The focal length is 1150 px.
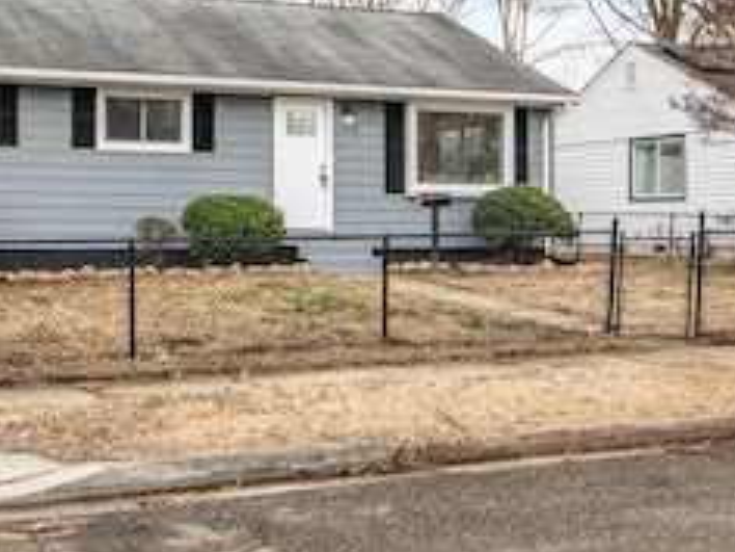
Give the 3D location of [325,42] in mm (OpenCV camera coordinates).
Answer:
(-726, -3911, 19106)

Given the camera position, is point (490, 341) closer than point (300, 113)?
Yes

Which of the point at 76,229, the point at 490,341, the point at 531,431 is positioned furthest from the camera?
the point at 76,229

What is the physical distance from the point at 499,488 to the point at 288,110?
37.7ft

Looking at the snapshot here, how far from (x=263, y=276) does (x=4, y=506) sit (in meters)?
9.73

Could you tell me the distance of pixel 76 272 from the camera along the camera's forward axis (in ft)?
48.9

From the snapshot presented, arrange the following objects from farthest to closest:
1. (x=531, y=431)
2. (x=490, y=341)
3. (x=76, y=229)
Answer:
(x=76, y=229), (x=490, y=341), (x=531, y=431)

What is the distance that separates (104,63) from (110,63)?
0.32 ft

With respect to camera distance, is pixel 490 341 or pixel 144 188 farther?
pixel 144 188

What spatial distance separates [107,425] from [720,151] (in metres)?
19.6

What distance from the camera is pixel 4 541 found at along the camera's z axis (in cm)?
515

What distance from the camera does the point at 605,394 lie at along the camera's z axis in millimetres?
8707

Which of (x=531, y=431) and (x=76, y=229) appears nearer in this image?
(x=531, y=431)

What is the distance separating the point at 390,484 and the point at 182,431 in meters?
1.37

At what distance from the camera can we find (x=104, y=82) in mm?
15526

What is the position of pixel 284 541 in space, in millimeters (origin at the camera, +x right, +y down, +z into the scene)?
(-389, 1194, 5285)

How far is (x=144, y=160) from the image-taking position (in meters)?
16.1

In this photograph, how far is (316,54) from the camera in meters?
18.2

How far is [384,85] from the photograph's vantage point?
57.2 feet

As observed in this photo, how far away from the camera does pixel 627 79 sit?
88.1 feet

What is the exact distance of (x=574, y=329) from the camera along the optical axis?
11.8m

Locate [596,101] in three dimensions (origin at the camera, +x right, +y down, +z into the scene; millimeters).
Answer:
(5303, -4171, 28157)

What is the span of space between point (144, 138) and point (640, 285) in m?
7.14
